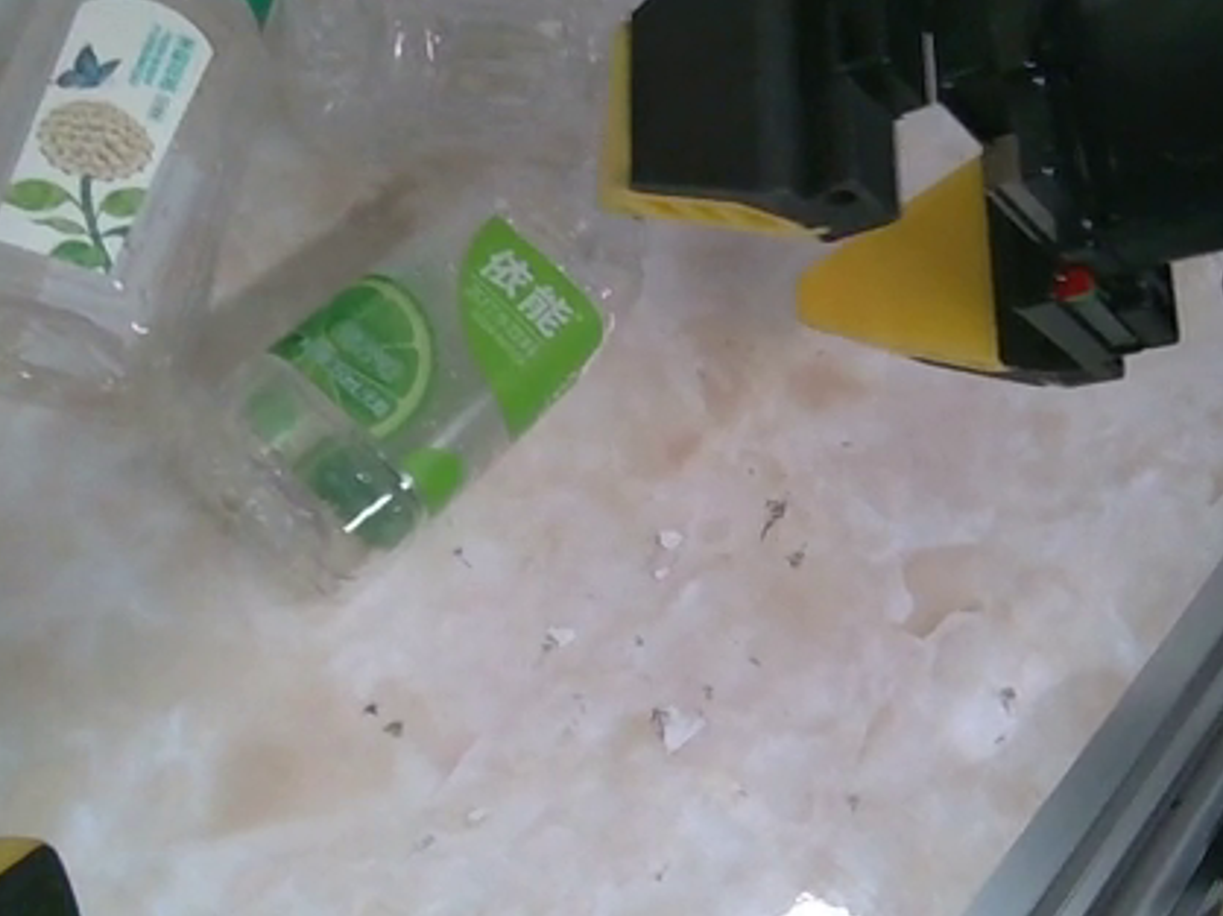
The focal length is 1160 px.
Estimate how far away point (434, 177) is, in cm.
36.7
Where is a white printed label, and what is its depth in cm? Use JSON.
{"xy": [133, 65], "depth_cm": 27.5}
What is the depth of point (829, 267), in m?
0.323
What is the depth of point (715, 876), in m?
0.323
